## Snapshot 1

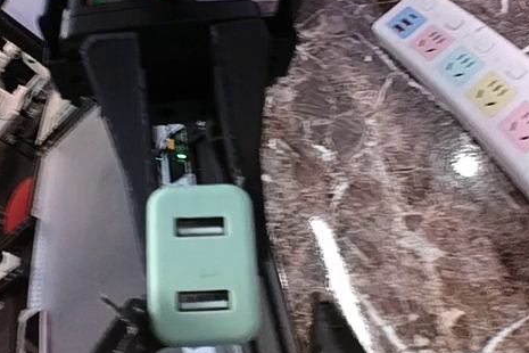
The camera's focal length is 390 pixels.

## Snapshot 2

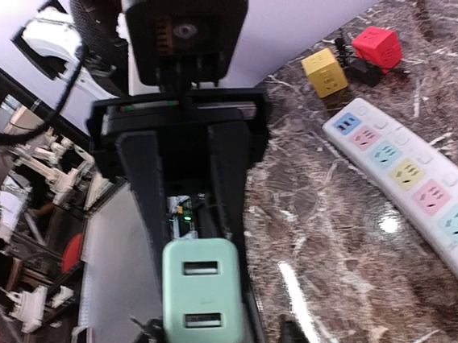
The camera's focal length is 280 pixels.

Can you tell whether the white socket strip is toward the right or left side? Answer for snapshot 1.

Right.

